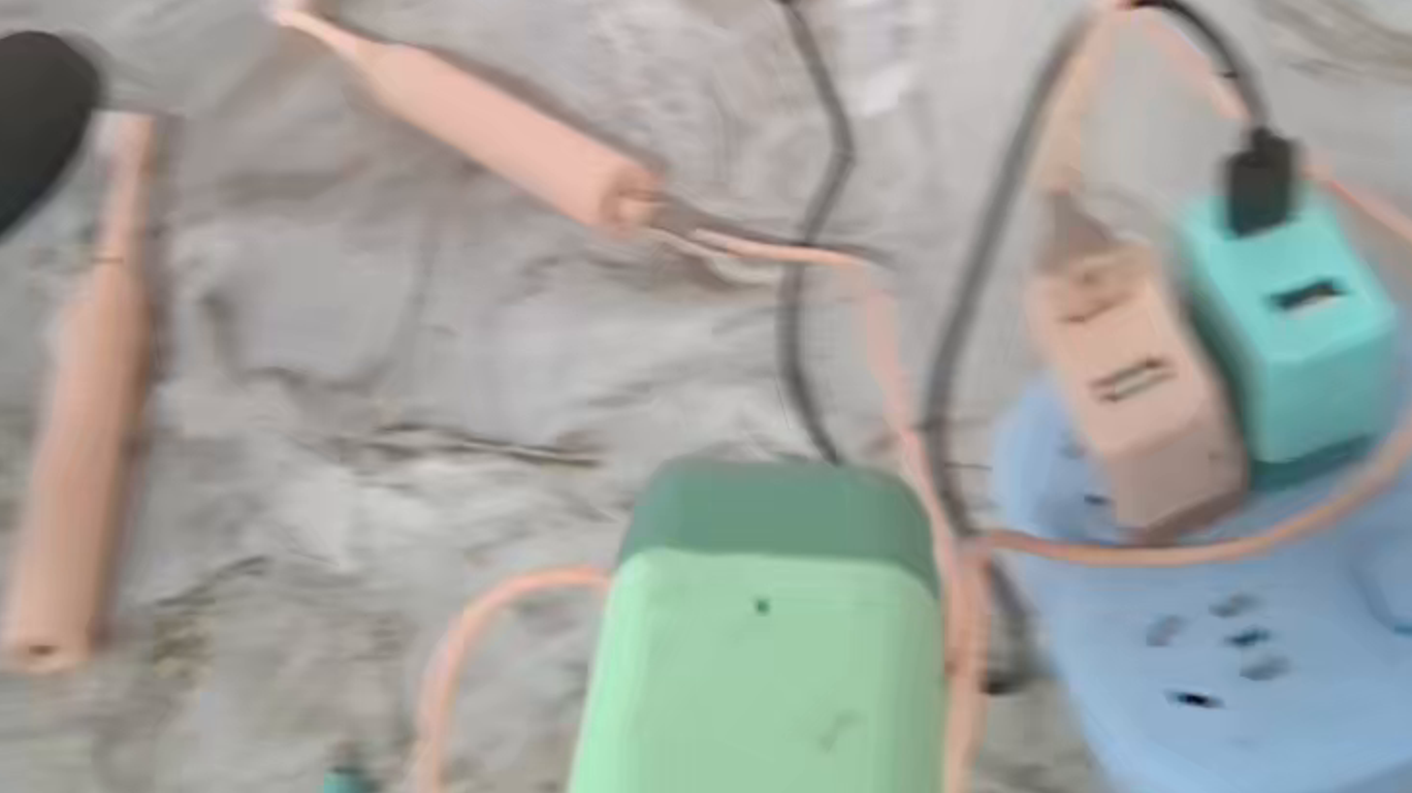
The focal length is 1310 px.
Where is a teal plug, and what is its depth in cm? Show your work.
Location: (1298, 318)
Opposite edges: (1261, 232), (1352, 450)
Size in the image = √((1352 - 1261)² + (450 - 232)²) = 236 px
Actual size ≈ 4.5 cm
Depth = focal length × actual size / size in the image = 1310 × 4.5 / 236 = 25.0 cm
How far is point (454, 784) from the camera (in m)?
0.323
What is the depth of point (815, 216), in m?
0.385
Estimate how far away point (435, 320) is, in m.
0.412
